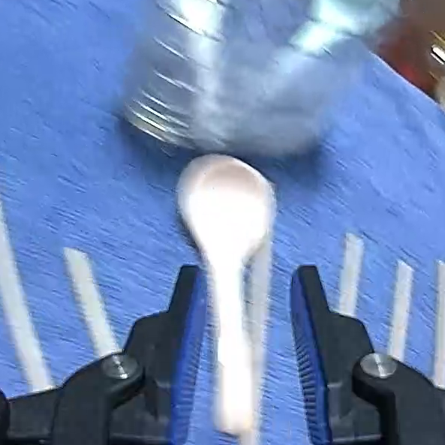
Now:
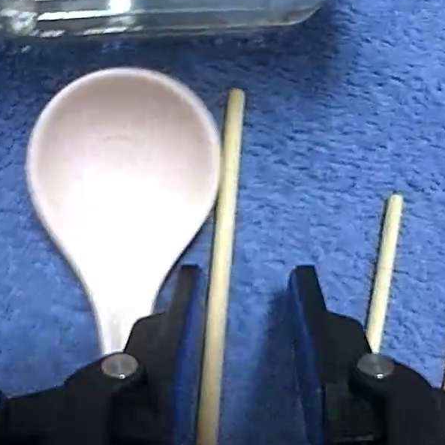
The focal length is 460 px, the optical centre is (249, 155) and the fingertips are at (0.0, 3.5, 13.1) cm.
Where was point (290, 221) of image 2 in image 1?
[301, 244]
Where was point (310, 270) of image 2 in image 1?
[313, 269]
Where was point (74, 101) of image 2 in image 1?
[200, 169]
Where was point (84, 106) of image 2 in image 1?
[206, 172]
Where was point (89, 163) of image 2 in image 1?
[205, 204]
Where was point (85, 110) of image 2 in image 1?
[206, 174]
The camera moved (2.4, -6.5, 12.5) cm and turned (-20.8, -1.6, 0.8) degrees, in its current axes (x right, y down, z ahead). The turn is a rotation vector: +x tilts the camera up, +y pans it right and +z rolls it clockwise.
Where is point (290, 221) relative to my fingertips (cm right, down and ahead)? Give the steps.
Match in image 1: (301, 244)
Lens distortion: small
With the camera's turn undone = (301, 244) rotated by (20.8, 1.6, -0.8) degrees = (314, 74)
Disparity in y = 74 - 221 = -147 px
Pixels from centre = 74 - 155 = -81 px
Depth = (focal length * move down - pixels from centre * move ahead) / disparity = (460 * (-6.5) - (-81) * 12.5) / (-147) = (-2990 - (-1012.5)) / (-147) = -1977.5 / (-147) = 13.5 cm
Right of the camera = (x - centre x) * depth / focal length = (290 - 249) * 13.5 / 460 = 1.2 cm
Down from the camera = (y - centre y) * depth / focal length = (221 - 155) * 13.5 / 460 = 1.9 cm
Offset = (right, down, depth) - fingertips = (1.2, 1.9, 13.5) - (0.0, 3.5, 13.1) = (1.2, -1.6, 0.4) cm
Would the fingertips close on that exact spot? maybe
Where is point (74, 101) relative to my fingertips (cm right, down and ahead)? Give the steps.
Match in image 1: (200, 169)
Lens distortion: large, but it mostly cancels out here
With the camera's turn undone = (200, 169) rotated by (20.8, 1.6, -0.8) degrees = (210, -3)
Disparity in x = 210 - 74 = 136 px
Pixels from centre = 210 - 249 = -39 px
Depth = (focal length * move right - pixels from centre * move ahead) / disparity = (460 * 2.4 - (-39) * 12.5) / 136 = (1104 - (-487.5)) / 136 = 1591.5 / 136 = 11.7 cm
Right of the camera ≈ -4.7 cm
Down from the camera ≈ -1.5 cm
Offset = (right, down, depth) - fingertips = (-4.7, -1.5, 11.7) - (0.0, 3.5, 13.1) = (-4.7, -5.0, -1.4) cm
Would the fingertips close on that exact spot? no
